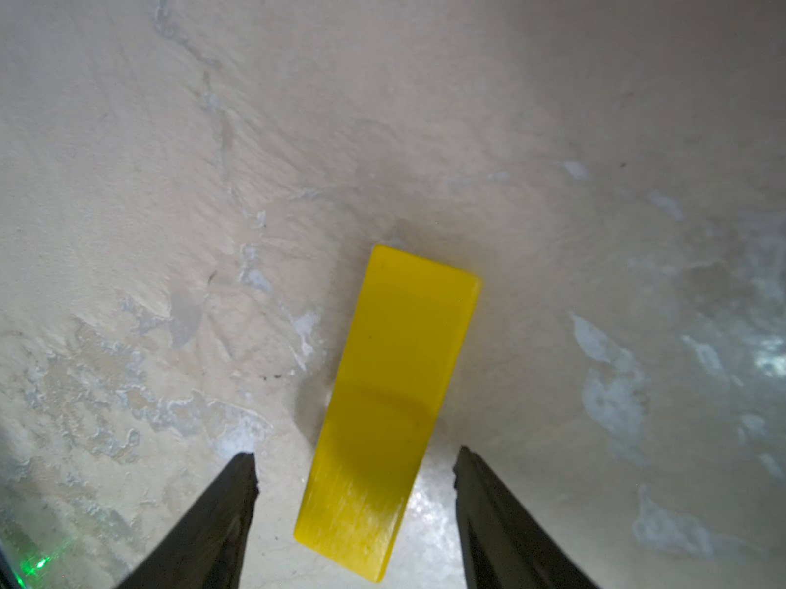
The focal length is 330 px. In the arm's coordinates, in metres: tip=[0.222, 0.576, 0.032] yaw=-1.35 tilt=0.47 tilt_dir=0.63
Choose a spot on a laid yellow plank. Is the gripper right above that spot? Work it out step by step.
Laid yellow plank: pixel (417, 299)
Where the gripper would land: (358, 477)
Error right in the image ≈ 0.016 m
Error up in the image ≈ 0.050 m
Image right, in the arm's axes = (cos(yaw), sin(yaw)) = (cos(-1.35), sin(-1.35)) = (0.219, -0.976)
Image up, in the arm's axes = (-sin(yaw), cos(yaw)) = (0.976, 0.219)
Move = error right × image right + error up × image up = 0.016 × (0.219, -0.976) + 0.050 × (0.976, 0.219) = (0.052, -0.005) m
Goal = tip + move = (0.222, 0.576) + (0.052, -0.005) = (0.274, 0.571) m
Distance to move = √(0.052² + (-0.005)²) = 0.052 m
Lined up (within 0.02 m)? 0.052 ≥ 0.02, so no
